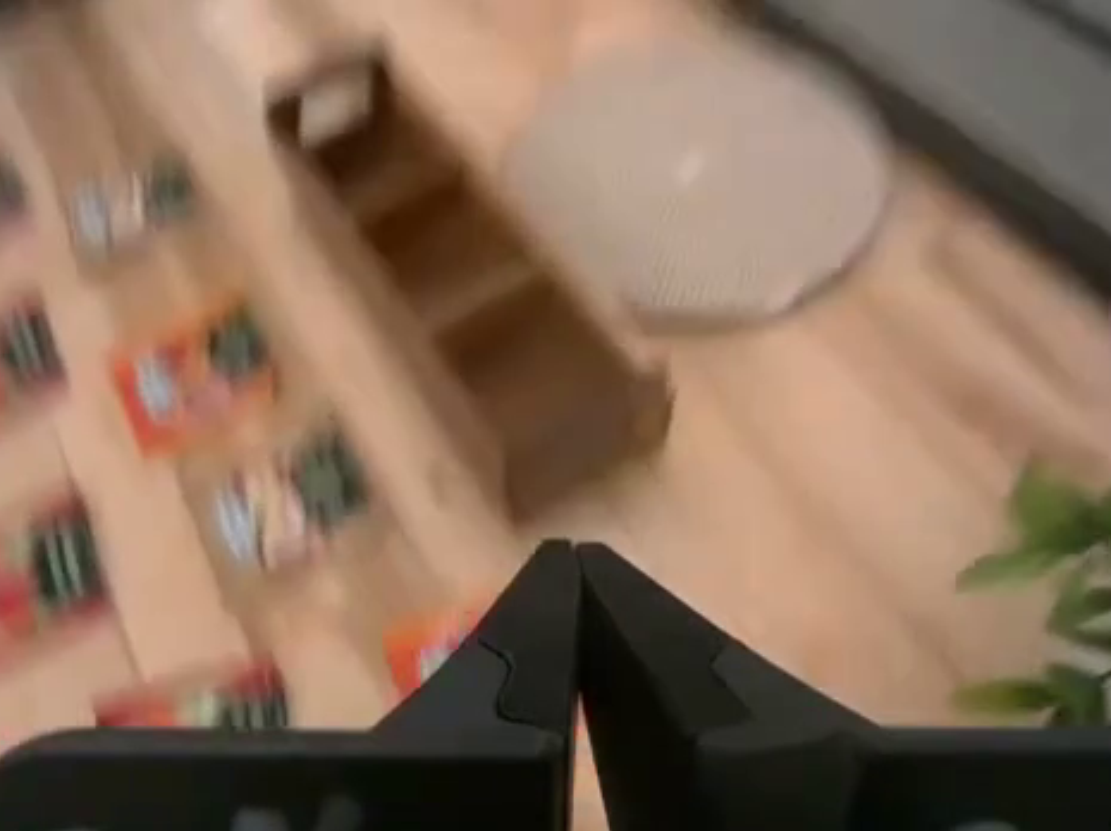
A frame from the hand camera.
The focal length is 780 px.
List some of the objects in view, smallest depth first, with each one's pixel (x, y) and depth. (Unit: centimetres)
- red packet: [249, 696], 31.0 cm
- wooden box: [536, 385], 35.3 cm
- red packet: [187, 383], 38.4 cm
- round woven placemat: [686, 180], 40.1 cm

